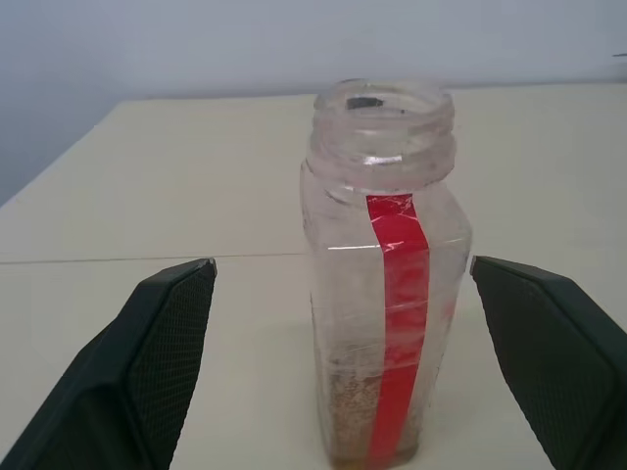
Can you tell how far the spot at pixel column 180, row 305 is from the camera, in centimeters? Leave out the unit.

7.7

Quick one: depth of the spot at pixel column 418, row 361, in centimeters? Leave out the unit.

14.0

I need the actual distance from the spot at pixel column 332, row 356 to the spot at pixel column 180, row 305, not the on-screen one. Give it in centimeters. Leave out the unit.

7.4

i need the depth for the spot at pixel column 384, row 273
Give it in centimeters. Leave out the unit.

11.5

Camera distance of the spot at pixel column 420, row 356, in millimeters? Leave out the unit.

139

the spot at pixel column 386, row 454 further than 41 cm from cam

No.

